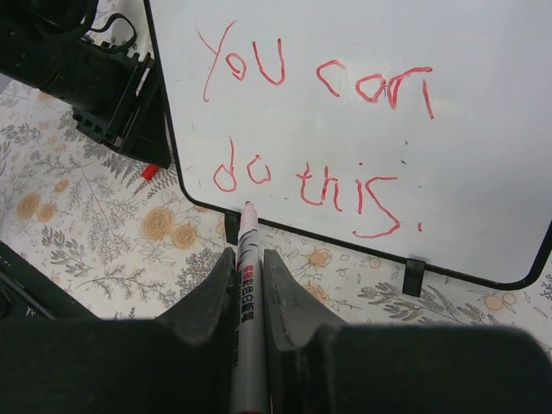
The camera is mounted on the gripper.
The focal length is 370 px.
Of pixel (543, 97) and the marker near (246, 294), the one sitting further away is pixel (543, 97).
Of pixel (105, 268) and pixel (360, 60), the one sitting further away is pixel (105, 268).
Of pixel (247, 93) and pixel (392, 41), the one sitting further away is pixel (247, 93).
